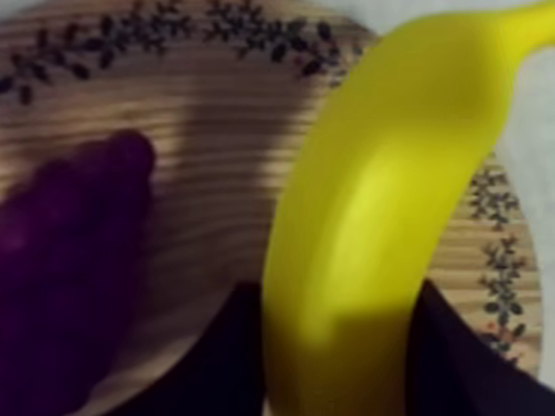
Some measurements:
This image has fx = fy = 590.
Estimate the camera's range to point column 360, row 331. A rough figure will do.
I'd say 5 inches.
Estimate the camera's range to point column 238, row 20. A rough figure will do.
I'd say 9 inches.
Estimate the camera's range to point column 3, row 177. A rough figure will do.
I'd say 9 inches.
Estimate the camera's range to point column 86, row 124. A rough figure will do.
I'd say 9 inches.
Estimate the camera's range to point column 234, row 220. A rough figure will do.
I'd say 9 inches.
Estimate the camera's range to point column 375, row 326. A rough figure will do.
I'd say 5 inches.
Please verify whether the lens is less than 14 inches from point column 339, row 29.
yep
